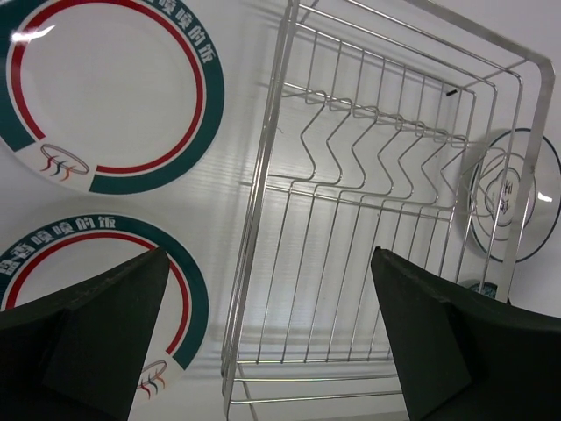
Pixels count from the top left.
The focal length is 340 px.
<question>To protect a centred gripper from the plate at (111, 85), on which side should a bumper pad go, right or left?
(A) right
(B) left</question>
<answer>B</answer>
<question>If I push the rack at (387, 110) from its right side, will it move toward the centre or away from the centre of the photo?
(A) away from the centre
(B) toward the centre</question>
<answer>B</answer>
